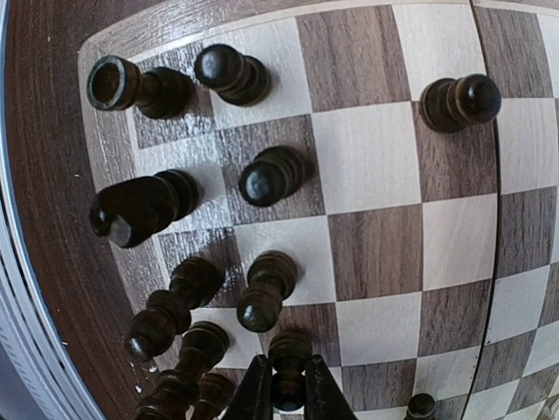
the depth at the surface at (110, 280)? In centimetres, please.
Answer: 14.0
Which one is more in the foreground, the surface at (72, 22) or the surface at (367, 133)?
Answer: surface at (367, 133)
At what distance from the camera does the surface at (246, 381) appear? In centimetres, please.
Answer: 7.4
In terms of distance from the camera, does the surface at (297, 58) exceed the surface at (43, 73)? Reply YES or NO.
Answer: NO
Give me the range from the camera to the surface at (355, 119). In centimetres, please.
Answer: 8.1
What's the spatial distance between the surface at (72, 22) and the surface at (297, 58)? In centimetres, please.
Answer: 13.3
